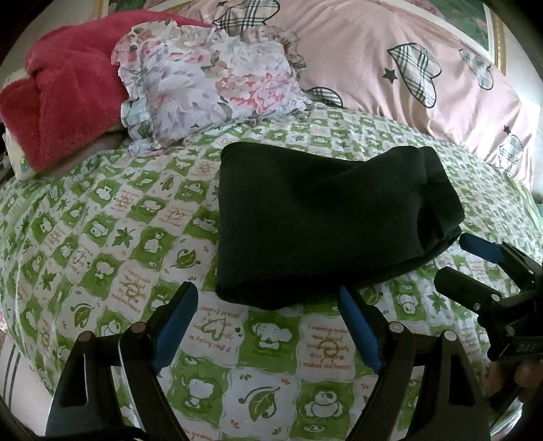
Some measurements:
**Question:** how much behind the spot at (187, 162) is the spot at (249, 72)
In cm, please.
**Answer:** 6.1cm

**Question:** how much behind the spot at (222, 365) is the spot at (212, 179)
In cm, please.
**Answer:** 14.4cm

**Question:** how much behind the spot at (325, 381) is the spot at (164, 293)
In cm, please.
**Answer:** 4.2cm

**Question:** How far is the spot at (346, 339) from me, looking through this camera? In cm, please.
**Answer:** 12.8cm

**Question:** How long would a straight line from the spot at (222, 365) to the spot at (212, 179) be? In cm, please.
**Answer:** 21.2cm

